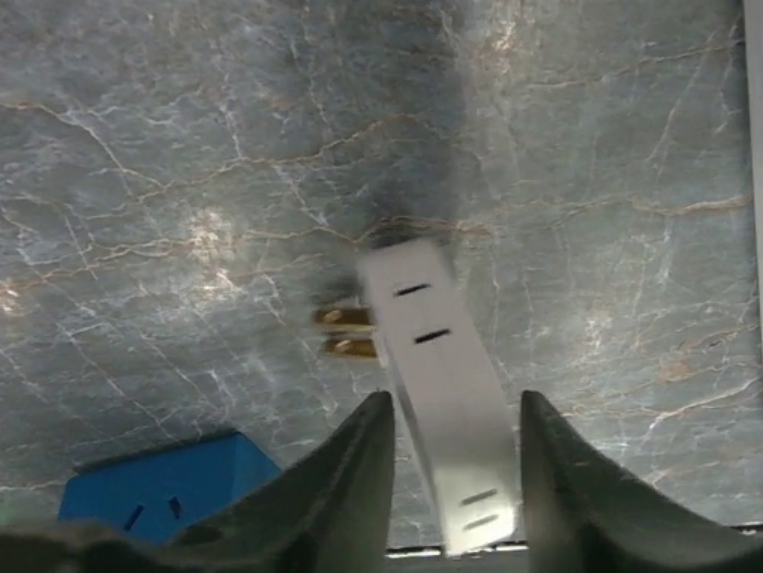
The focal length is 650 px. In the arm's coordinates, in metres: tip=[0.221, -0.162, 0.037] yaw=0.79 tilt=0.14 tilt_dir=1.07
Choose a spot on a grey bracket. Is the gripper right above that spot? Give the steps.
Grey bracket: pixel (454, 413)
Spot straight below the gripper: (454, 405)
Error right in the image ≈ -0.001 m
Error up in the image ≈ 0.016 m
Image right, in the arm's axes = (cos(yaw), sin(yaw)) = (cos(0.79), sin(0.79)) = (0.704, 0.710)
Image up, in the arm's axes = (-sin(yaw), cos(yaw)) = (-0.710, 0.704)
Move = error right × image right + error up × image up = -0.001 × (0.704, 0.710) + 0.016 × (-0.710, 0.704) = (-0.012, 0.011) m
Target = tip + move = (0.221, -0.162) + (-0.012, 0.011) = (0.209, -0.151) m
Length of the move = √((-0.012)² + 0.011²) = 0.016 m
Lined up (within 0.02 m)? 0.016 < 0.02, so yes
